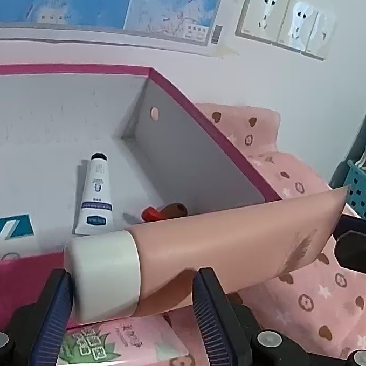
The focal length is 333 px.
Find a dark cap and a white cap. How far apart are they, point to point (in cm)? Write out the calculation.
Dark cap: pixel (98, 156), depth ≈ 36.2 cm
White cap: pixel (105, 276), depth ≈ 11.1 cm
Gap in the image plane ≈ 7.3 cm
Depth gap = 36.2 − 11.1 = 25.1 cm
Straight-line distance = √(gap in the image plane² + depth gap²) = √(7.3² + 25.1²) = 26.1 cm
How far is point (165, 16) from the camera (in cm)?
37.5
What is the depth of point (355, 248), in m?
0.14
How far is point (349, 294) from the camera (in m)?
0.32
